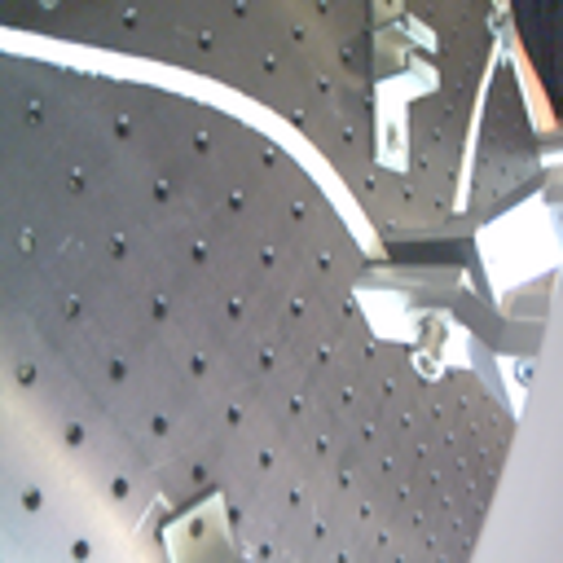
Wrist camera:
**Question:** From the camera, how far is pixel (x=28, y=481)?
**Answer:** 14.3 cm.

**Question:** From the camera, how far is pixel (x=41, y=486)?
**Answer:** 14.5 cm.

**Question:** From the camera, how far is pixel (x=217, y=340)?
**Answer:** 19.0 cm.

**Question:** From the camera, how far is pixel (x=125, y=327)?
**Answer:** 16.7 cm.

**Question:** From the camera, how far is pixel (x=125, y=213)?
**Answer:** 16.7 cm.

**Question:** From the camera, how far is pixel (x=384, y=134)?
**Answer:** 25.2 cm.

